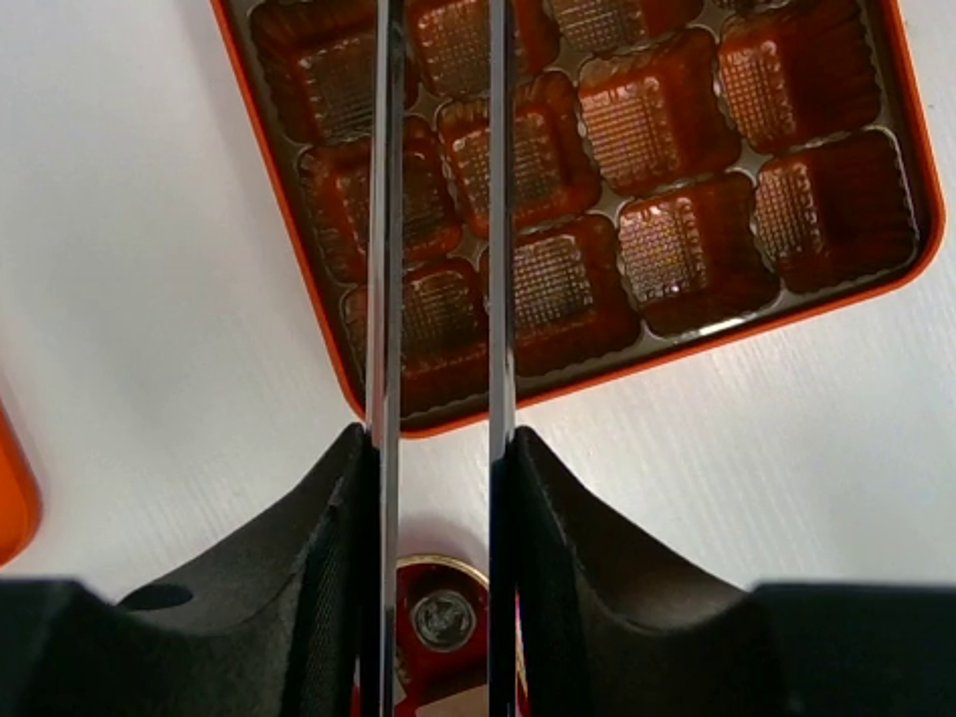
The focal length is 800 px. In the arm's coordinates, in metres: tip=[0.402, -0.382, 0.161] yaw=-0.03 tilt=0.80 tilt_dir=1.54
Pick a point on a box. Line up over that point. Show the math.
Box: pixel (900, 106)
Where the gripper would land: (440, 384)
Error right in the image: about 0.133 m
Error up in the image: about 0.082 m
Image right, in the arm's axes = (cos(yaw), sin(yaw)) = (cos(-0.03), sin(-0.03)) = (1.000, -0.030)
Image up, in the arm's axes = (-sin(yaw), cos(yaw)) = (0.030, 1.000)
Move = error right * image right + error up * image up = 0.133 * (1.000, -0.030) + 0.082 * (0.030, 1.000) = (0.135, 0.078) m
Target = tip + move = (0.402, -0.382) + (0.135, 0.078) = (0.537, -0.304) m
Length of the move = sqrt(0.135^2 + 0.078^2) = 0.156 m
Lined up before the move (within 0.02 m)? 0.156 >= 0.02, so no
